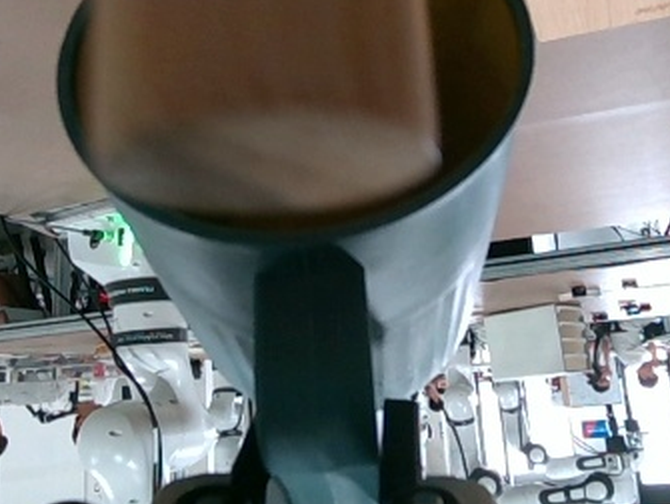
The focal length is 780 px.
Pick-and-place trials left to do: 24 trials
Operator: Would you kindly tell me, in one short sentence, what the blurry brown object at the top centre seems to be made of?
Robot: It seems to be made of wood.
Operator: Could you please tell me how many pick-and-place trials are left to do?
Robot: 24 trials
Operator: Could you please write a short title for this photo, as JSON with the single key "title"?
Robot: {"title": "Close-Up of a Grey Cup in a Robotics Lab"}
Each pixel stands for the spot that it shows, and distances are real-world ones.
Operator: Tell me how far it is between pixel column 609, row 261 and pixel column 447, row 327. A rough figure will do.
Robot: 220 cm
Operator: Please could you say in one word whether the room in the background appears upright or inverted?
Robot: Inverted
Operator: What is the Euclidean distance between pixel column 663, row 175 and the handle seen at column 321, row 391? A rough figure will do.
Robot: 125 cm
